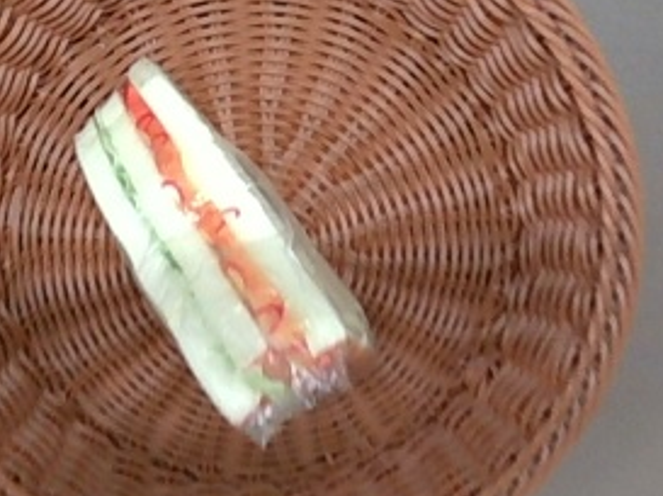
[request] For the sentence 'the sandwich is ___ than the round reddish-brown basket at (494, 402)', which word would give a correct statement, smaller or bigger?
[reply] Smaller.
[request] Claim one says the round reddish-brown basket at (494, 402) is the smaller object; claim two says the sandwich is the smaller object. Which is wrong, claim two or claim one?
[reply] Claim one.
[request] Using clock directions with 12 straight ahead, is the sandwich nearer 3 o'clock or 9 o'clock for someone behind the camera facing the same way?
[reply] 9 o'clock.
